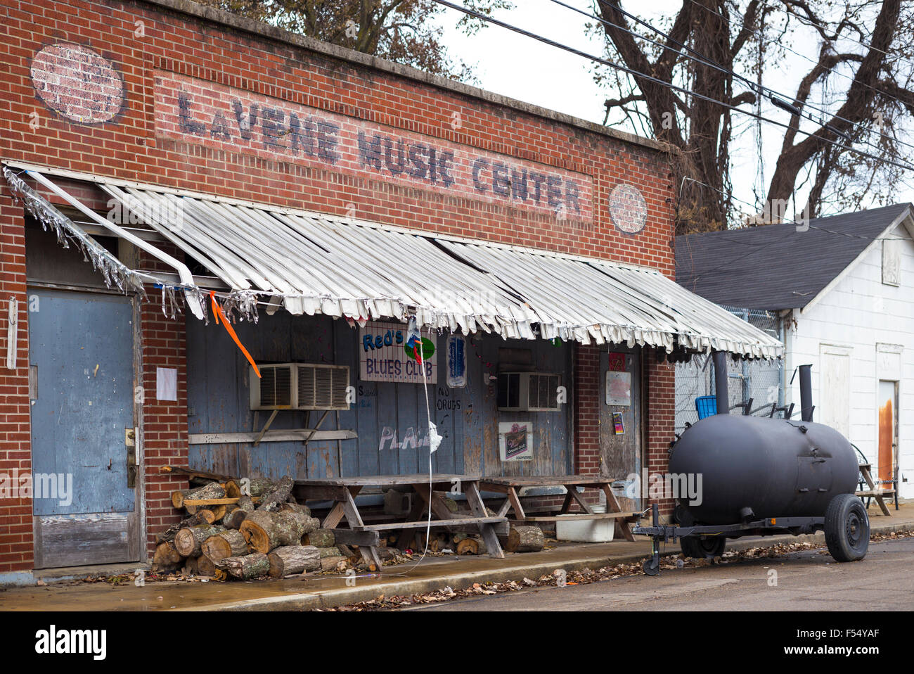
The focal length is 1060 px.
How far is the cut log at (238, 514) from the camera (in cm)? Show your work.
Edge pixels: (250, 497), (226, 528)
Actual size ≈ 36.6 cm
Size in pixels = √((250 − 226)² + (528 − 497)²) = 39 px
Distance from the camera = focal length × actual size ÷ size in pixels = 1060 × 36.6 ÷ 39 = 994.8 cm
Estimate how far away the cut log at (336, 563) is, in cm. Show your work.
Edge pixels: (321, 565), (348, 564)
Actual size ≈ 26.1 cm
Size in pixels = √((348 − 321)² + (565 − 564)²) = 27 px
Distance from the camera = focal length × actual size ÷ size in pixels = 1060 × 26.1 ÷ 27 = 1024.7 cm
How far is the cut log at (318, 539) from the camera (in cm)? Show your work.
Edge pixels: (300, 539), (334, 537)
Actual size ≈ 33.5 cm
Size in pixels = √((334 − 300)² + (539 − 537)²) = 34 px
Distance from the camera = focal length × actual size ÷ size in pixels = 1060 × 33.5 ÷ 34 = 1044.4 cm
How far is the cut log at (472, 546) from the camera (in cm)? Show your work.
Edge pixels: (456, 547), (484, 546)
Actual size ≈ 32.0 cm
Size in pixels = √((484 − 456)² + (547 − 546)²) = 28 px
Distance from the camera = focal length × actual size ÷ size in pixels = 1060 × 32.0 ÷ 28 = 1211.4 cm
